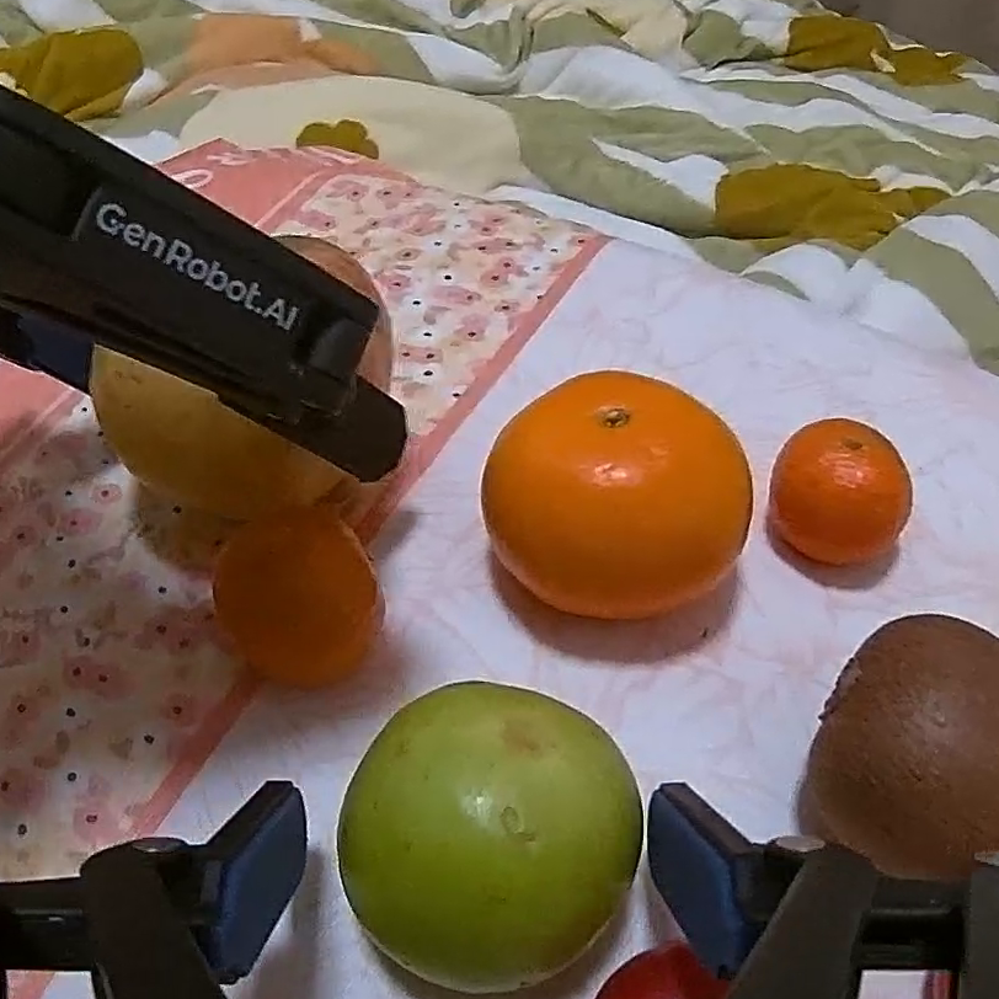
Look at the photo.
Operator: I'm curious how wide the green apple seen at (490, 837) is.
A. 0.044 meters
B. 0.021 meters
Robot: A. 0.044 meters
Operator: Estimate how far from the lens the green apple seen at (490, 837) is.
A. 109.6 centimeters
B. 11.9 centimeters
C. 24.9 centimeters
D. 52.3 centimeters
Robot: B. 11.9 centimeters
